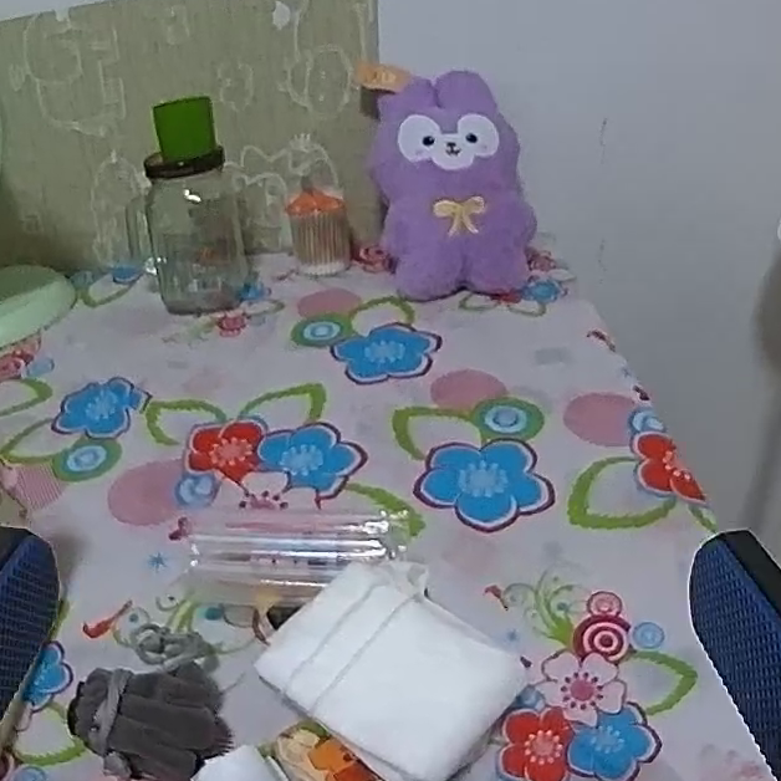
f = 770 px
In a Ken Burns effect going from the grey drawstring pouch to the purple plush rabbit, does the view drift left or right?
Right

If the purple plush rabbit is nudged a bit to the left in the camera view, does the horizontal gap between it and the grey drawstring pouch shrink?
Yes

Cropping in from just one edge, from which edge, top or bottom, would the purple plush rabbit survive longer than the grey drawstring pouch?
Bottom

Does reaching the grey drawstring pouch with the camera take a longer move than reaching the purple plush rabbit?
No

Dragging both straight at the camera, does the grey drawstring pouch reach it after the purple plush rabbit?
No

